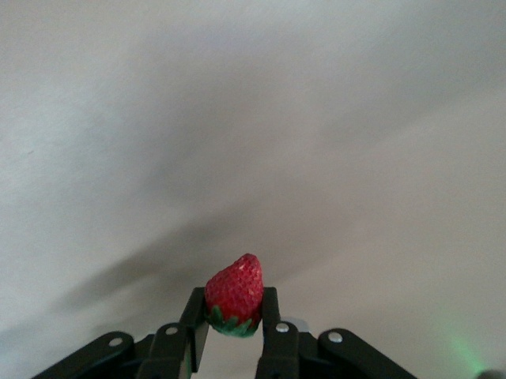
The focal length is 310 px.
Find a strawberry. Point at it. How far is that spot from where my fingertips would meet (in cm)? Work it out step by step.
Where the fingertips would meet: pixel (234, 301), depth ≈ 16.4 cm
Strawberry: pixel (234, 291), depth ≈ 14.6 cm
Forward = object depth - fingertip depth = 14.6 - 16.4 = -1.8 cm
Right of the fingertips ≈ 0.1 cm
Down from the fingertips ≈ -1.1 cm
Straight-line distance = √(forward² + right² + down²) = √((-1.8)² + 0.1² + (-1.1)²) = 2.1 cm
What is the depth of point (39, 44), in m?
0.224
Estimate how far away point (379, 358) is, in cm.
9.7
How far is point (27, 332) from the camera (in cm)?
38.2
